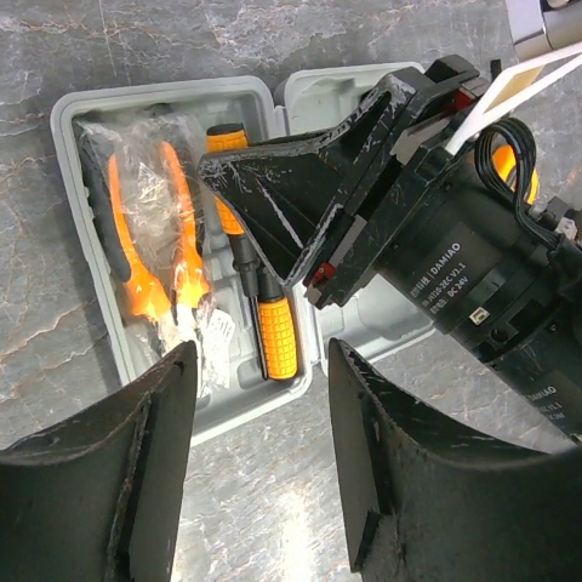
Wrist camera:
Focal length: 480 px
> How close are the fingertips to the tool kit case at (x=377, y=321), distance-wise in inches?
~9.3 inches.
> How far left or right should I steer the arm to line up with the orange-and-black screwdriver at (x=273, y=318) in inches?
Right 0.2 inches.
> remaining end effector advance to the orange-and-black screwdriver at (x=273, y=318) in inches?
~3.9 inches.
